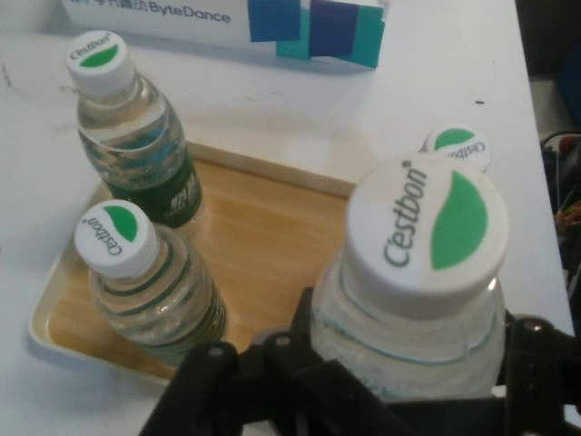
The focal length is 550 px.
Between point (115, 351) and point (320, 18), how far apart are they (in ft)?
1.051

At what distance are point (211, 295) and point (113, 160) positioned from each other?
3.93 inches

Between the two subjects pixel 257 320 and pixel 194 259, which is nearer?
pixel 194 259

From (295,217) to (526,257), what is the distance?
0.188m

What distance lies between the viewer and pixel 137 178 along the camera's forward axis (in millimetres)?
344

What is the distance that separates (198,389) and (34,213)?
0.397m

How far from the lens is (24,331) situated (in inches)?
16.29

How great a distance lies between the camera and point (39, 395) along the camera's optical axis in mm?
392

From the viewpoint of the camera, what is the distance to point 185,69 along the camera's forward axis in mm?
530

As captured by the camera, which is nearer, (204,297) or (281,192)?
(204,297)

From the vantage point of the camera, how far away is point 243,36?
20.62 inches

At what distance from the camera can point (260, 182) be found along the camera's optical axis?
1.547 feet

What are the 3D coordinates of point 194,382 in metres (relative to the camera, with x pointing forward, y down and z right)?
(0.117, 0.035, -0.020)

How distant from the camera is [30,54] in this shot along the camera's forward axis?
1.762 feet

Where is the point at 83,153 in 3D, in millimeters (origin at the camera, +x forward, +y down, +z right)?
(487, -57, -183)

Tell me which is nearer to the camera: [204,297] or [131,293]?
[131,293]

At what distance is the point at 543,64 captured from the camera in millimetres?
1247
